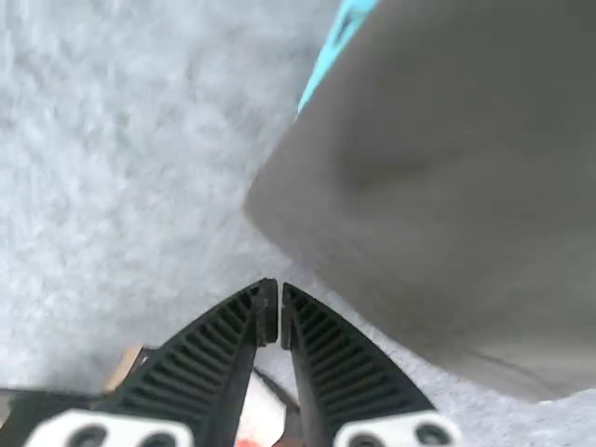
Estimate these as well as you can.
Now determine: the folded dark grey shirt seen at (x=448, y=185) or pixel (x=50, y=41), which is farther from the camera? Pixel (x=50, y=41)
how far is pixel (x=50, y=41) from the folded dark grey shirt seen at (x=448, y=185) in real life Around 16.7 cm
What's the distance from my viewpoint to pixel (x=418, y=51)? Around 11.7 cm
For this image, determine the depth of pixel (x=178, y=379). Around 8.9 cm
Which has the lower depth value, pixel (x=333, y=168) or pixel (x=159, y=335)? Pixel (x=333, y=168)
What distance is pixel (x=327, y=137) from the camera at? Around 13.7 cm
